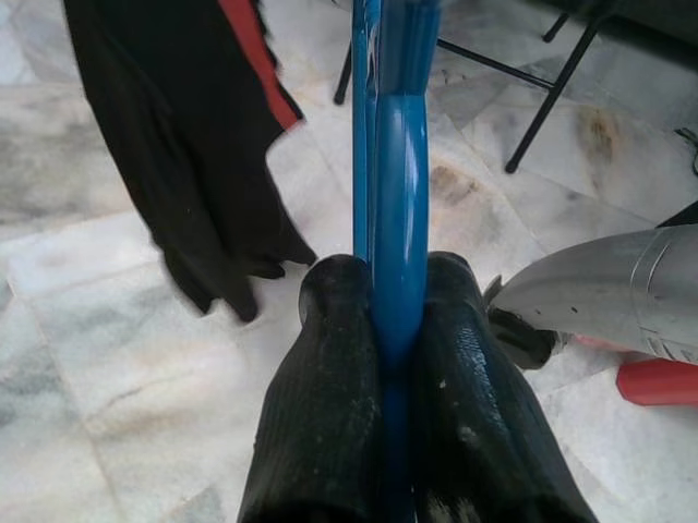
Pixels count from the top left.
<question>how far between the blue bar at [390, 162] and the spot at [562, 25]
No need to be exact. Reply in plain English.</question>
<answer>roughly 1250 mm</answer>
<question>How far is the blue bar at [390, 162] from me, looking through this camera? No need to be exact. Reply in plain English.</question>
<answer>71 mm or so.</answer>
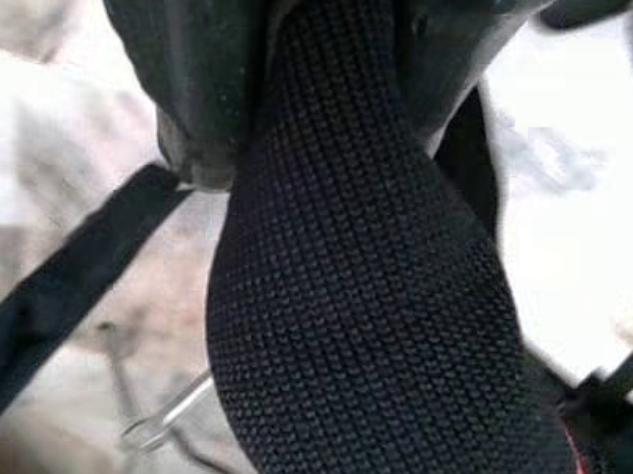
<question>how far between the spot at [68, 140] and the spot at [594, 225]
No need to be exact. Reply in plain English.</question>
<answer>roughly 873 mm</answer>
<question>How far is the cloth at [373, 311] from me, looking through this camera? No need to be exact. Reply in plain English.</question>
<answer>56 mm or so.</answer>
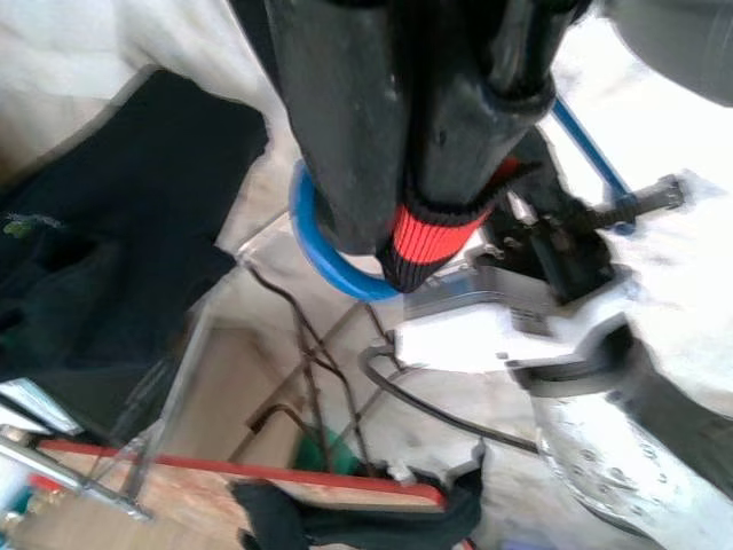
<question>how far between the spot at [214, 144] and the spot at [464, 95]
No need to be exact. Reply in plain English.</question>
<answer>roughly 895 mm</answer>
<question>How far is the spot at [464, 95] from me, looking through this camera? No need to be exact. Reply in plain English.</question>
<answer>67 mm or so.</answer>
